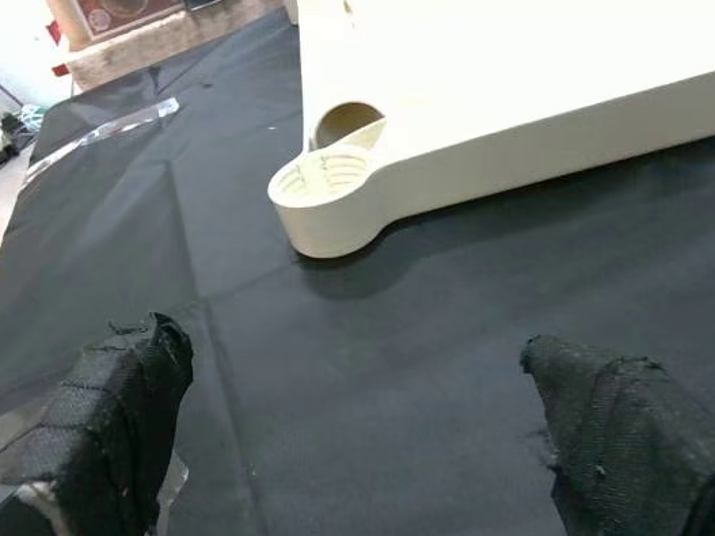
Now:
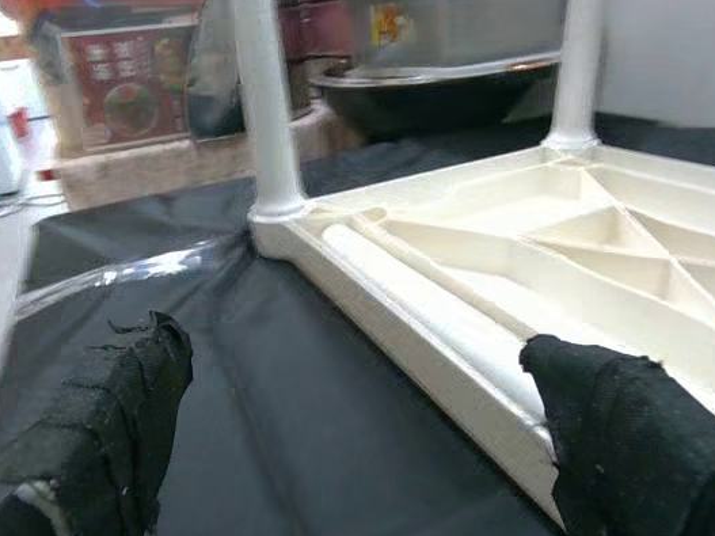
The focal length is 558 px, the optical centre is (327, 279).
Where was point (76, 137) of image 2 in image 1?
[81, 29]
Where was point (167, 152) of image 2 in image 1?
[165, 27]
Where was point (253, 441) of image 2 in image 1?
[177, 237]
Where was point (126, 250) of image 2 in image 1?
[112, 118]
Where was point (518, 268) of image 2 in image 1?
[427, 65]
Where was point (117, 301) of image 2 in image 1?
[97, 158]
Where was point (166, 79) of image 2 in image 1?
out of view
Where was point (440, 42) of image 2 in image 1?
out of view
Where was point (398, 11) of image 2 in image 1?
out of view
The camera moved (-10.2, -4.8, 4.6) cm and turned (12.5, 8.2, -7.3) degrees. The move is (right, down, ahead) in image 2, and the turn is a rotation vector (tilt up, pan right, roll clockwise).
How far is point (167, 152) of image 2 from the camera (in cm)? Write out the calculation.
Same point in image 1: (165, 27)
Lens distortion: small
With the camera's turn undone = (165, 27) rotated by (-12.5, -8.2, 7.3) degrees = (116, 132)
Shift in x = 116 - 167 = -51 px
Pixels from centre = 116 - 327 = -211 px
Depth = (focal length · move right - pixels from centre · move ahead) / shift = (558 · (-10.2) - (-211) · 4.6) / (-51) = (-5691.6 - (-970.6)) / (-51) = -4721 / (-51) = 92.6 cm
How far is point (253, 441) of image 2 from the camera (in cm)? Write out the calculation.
Same point in image 1: (177, 237)
Lens distortion: small
With the camera's turn undone = (177, 237) rotated by (-12.5, -8.2, 7.3) degrees = (86, 335)
Shift in x = 86 - 253 = -167 px
Pixels from centre = 86 - 327 = -241 px
Depth = (focal length · move right - pixels from centre · move ahead) / shift = (558 · (-10.2) - (-241) · 4.6) / (-167) = (-5691.6 - (-1108.6)) / (-167) = -4583 / (-167) = 27.4 cm
